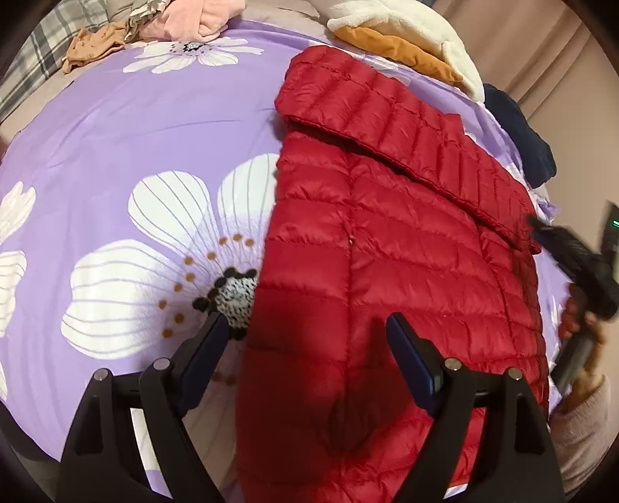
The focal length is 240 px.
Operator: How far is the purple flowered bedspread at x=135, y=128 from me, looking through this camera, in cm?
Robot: It's about 16.8 cm away.
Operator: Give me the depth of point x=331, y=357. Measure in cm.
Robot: It's about 11.6 cm away.
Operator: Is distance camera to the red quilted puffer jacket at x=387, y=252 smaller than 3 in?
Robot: No
